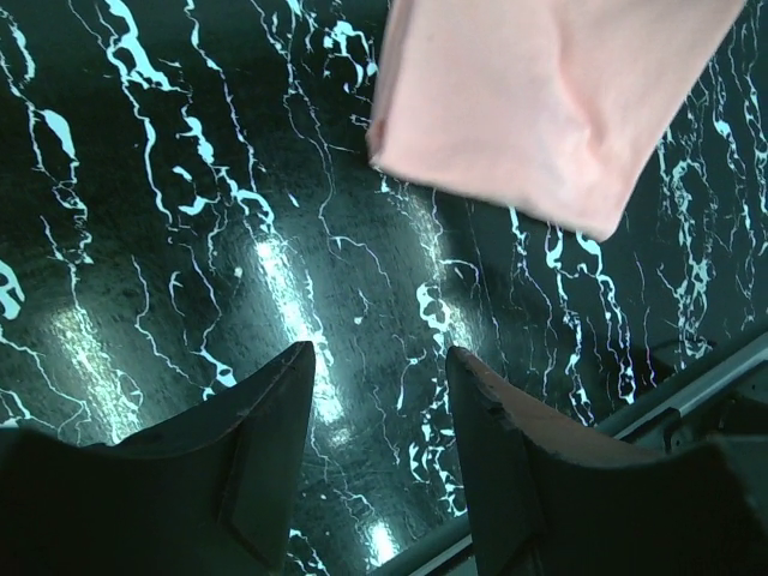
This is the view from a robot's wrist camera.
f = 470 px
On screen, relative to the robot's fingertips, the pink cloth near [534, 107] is higher.
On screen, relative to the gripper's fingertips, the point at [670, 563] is lower.
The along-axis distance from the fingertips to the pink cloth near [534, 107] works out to 10.2in.
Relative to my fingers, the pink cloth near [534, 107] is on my right.
